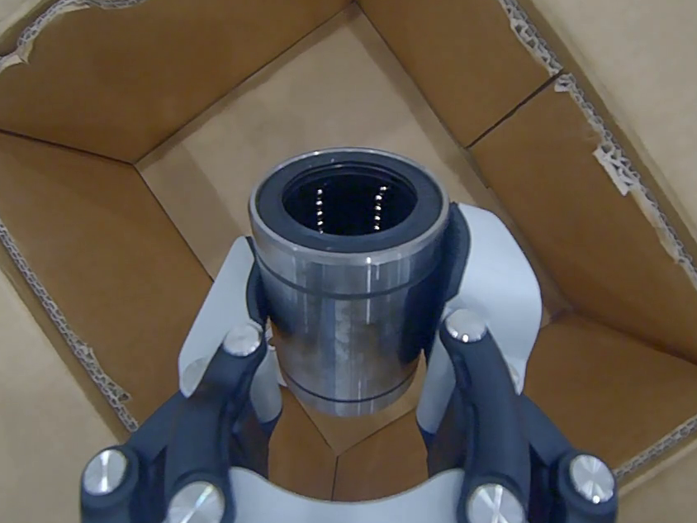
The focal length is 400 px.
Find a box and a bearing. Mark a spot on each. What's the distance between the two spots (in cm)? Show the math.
Box: at (95, 68), depth ≈ 20.1 cm
Bearing: at (348, 258), depth ≈ 8.6 cm
Difference across the image ≈ 16.4 cm
Depth difference = 20.1 − 8.6 = 11.5 cm
Straight-line distance = √(difference across the image² + depth difference²) = √(16.4² + 11.5²) = 20.0 cm
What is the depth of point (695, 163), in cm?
13.4
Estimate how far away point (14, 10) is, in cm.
15.5
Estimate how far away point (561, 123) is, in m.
0.17
